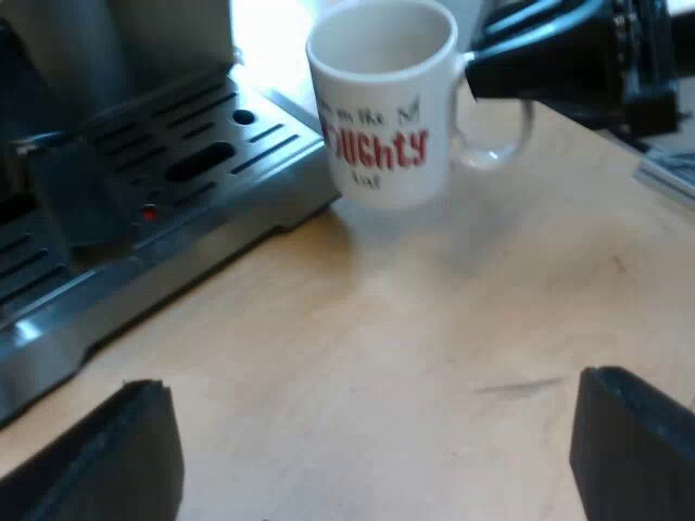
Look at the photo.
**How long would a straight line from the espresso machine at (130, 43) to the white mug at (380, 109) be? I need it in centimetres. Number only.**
20.2

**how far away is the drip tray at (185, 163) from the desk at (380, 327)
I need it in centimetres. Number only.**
17.1

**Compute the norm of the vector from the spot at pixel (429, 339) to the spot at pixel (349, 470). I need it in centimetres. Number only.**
11.2

